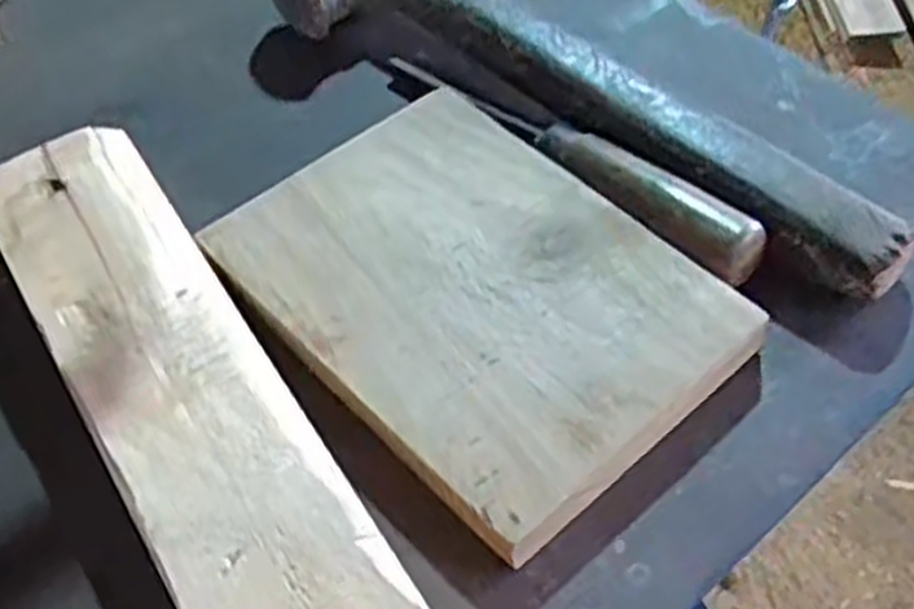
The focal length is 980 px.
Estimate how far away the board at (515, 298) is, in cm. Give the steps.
Edge pixels: (341, 144), (647, 451)
Physical size ≈ 18.4 cm
Size in pixels = sqrt((647 - 341)^2 + (451 - 144)^2) = 433 px
Distance from the camera = focal length * physical size / size in pixels = 980 * 18.4 / 433 = 41.6 cm
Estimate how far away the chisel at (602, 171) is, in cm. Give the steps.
Edge pixels: (397, 58), (743, 280)
Physical size ≈ 19.3 cm
Size in pixels = sqrt((743 - 397)^2 + (280 - 58)^2) = 411 px
Distance from the camera = focal length * physical size / size in pixels = 980 * 19.3 / 411 = 46.0 cm
